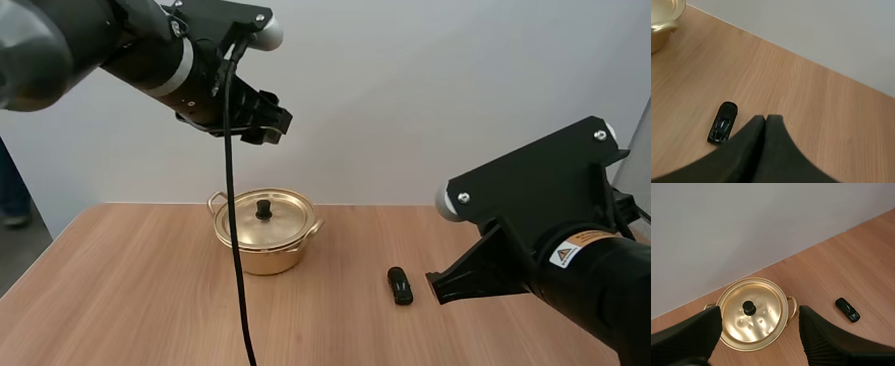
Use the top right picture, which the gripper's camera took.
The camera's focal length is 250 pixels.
Is the breadth of the car at column 723, row 122 smaller than 5 cm? (Y/N)
=> Y
Please tell me the depth of the car at column 723, row 122 as seen from the camera.
=> It's roughly 35.2 cm from the lens.
Tell me the actual length of the car at column 723, row 122.
=> 6.5 cm.
